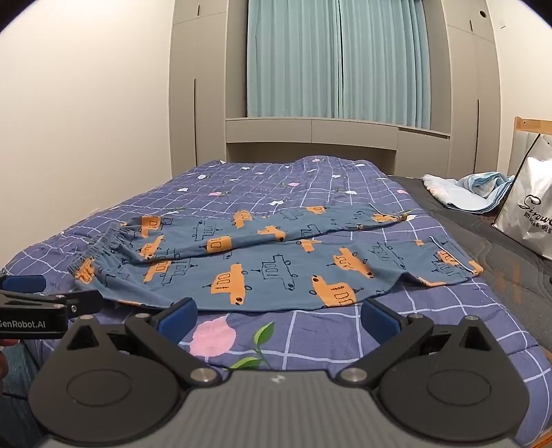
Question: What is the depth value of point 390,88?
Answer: About 187.8 cm from the camera.

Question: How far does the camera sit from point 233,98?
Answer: Depth: 193.8 cm.

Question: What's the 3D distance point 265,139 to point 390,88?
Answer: About 126.3 cm, straight-line.

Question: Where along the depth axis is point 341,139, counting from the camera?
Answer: Somewhere near 176.9 cm.

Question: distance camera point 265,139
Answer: Estimated at 187.4 cm.

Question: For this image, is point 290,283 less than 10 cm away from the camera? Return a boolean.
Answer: false

